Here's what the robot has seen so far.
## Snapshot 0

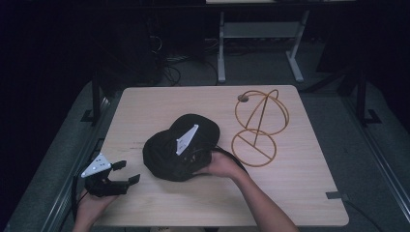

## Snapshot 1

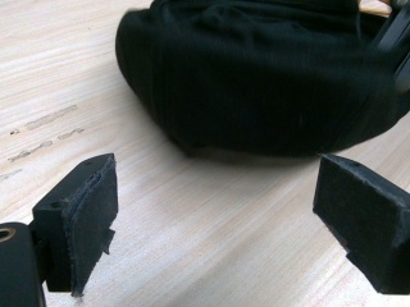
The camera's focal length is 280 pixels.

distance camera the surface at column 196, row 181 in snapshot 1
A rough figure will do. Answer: 19 centimeters.
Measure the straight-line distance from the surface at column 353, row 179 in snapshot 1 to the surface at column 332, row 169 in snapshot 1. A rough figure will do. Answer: 1 centimeter.
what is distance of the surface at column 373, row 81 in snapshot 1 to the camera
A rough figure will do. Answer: 16 centimeters.
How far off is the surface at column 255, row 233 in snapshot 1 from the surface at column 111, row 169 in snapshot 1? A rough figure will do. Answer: 11 centimeters.
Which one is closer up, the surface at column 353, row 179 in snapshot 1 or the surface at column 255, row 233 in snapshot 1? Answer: The surface at column 353, row 179 in snapshot 1.
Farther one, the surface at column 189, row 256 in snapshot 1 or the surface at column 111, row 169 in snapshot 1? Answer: The surface at column 189, row 256 in snapshot 1.
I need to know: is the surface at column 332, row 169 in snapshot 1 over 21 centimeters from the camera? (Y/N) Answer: N.
